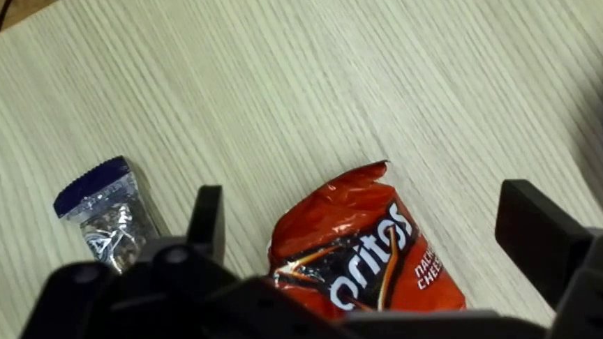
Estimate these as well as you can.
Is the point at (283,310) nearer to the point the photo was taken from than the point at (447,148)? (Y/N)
Y.
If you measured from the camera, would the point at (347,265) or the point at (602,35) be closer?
The point at (347,265).
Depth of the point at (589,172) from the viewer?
302 mm.
